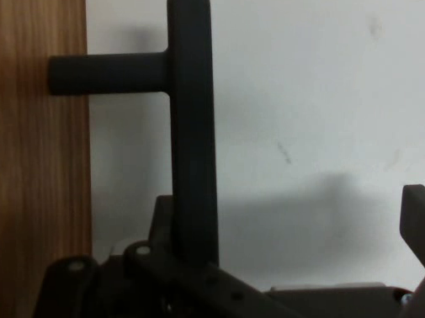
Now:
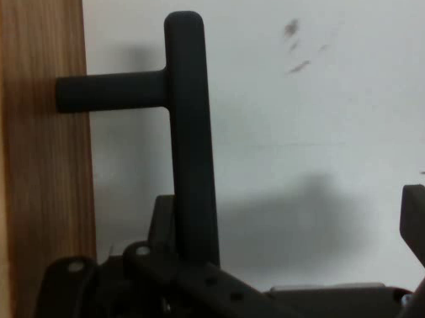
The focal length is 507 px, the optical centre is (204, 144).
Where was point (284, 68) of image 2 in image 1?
out of view
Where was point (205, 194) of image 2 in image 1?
moved
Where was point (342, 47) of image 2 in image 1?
out of view
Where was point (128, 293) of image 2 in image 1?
moved
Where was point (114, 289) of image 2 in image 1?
moved
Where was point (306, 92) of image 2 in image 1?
out of view
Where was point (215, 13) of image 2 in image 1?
out of view
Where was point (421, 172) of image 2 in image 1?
out of view
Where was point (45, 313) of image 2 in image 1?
on the gripper
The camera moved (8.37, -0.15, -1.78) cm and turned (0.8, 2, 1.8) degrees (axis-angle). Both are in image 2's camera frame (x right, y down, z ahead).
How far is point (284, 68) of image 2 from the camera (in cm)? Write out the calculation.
In image 1: out of view, so can't triangulate
Depth by eye: about 25.0 cm
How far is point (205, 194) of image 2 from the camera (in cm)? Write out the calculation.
In image 1: it moved, so can't triangulate
Depth by eye: about 16.2 cm
